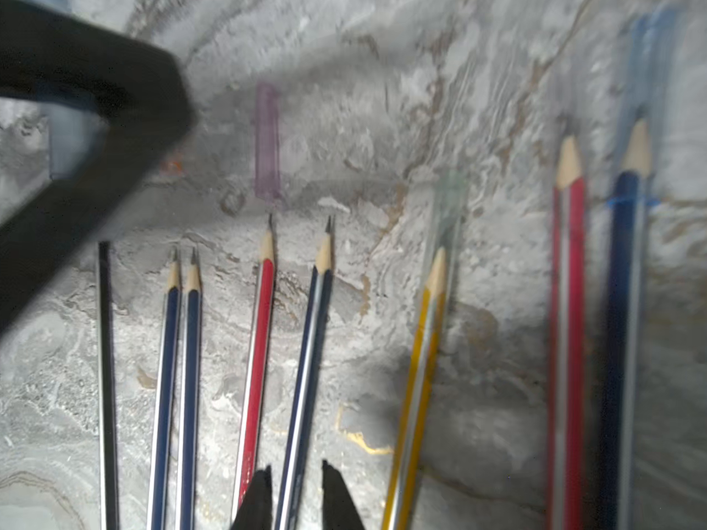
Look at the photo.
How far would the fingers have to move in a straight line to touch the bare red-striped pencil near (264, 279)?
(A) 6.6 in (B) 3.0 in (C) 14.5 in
B
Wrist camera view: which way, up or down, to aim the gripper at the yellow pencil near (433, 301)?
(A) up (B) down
A
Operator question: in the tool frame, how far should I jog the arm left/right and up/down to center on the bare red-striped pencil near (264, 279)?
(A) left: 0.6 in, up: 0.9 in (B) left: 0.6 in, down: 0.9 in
A
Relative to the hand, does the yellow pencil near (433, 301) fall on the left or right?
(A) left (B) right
B
